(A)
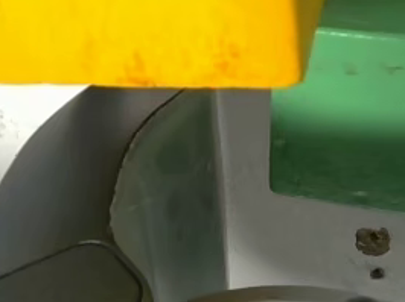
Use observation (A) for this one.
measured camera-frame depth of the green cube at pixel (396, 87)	9.3 centimeters
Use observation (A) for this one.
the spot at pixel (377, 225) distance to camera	17.7 centimeters
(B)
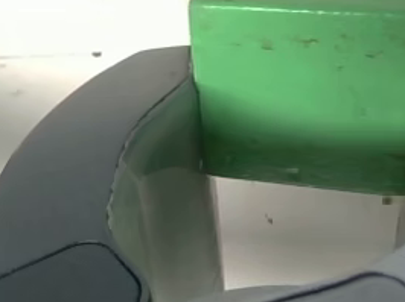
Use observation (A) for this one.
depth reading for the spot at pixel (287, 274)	20.2 centimeters
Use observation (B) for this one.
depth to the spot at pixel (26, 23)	27.1 centimeters
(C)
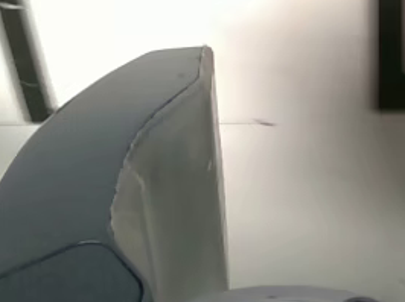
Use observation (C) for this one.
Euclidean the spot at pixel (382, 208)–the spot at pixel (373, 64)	8.2 centimeters
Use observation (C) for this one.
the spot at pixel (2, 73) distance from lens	32.5 centimeters
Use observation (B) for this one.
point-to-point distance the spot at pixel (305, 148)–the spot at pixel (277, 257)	23.0 centimeters
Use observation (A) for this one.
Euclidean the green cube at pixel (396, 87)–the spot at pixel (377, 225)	9.2 centimeters
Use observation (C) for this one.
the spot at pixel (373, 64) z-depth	27.6 centimeters
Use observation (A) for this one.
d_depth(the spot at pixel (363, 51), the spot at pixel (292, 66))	3.0 centimeters
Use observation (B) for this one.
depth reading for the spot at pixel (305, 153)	10.8 centimeters
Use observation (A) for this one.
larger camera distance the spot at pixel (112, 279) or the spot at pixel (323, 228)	The spot at pixel (323, 228)
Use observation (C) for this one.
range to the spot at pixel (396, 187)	30.7 centimeters
